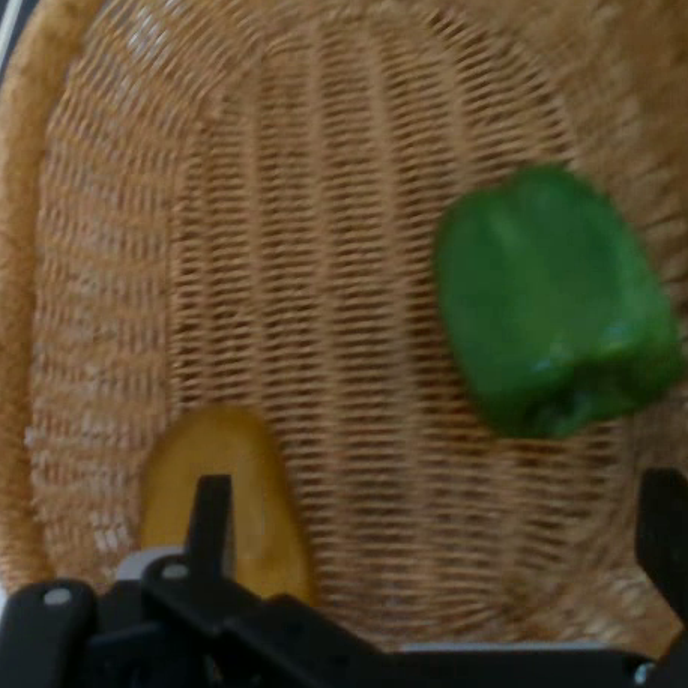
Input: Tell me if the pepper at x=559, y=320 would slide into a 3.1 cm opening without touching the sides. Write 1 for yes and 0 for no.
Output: 0
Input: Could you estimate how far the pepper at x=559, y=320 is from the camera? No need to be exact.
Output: 27 cm
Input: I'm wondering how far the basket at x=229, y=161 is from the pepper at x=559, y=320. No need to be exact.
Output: 18 cm
